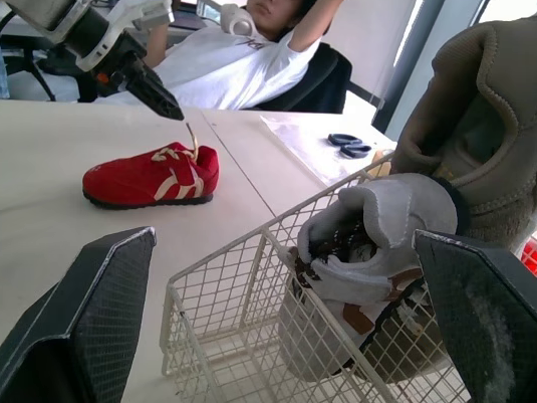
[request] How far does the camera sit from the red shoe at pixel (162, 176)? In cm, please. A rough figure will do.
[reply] 46 cm.
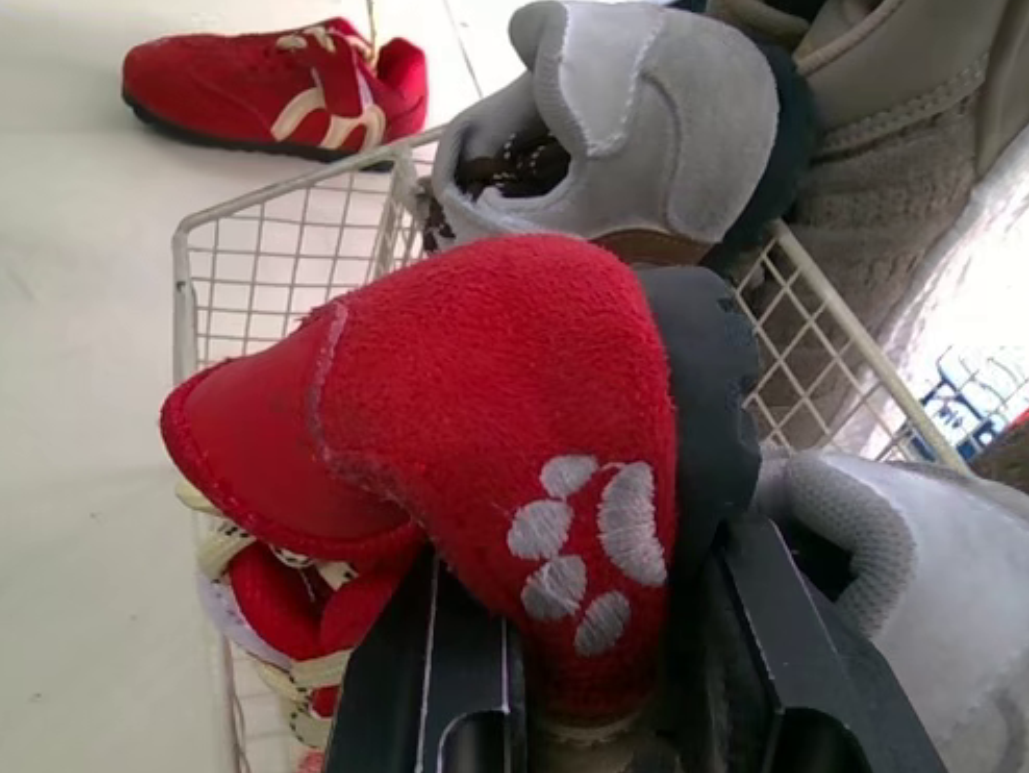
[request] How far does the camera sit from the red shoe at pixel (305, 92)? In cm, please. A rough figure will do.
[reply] 44 cm.
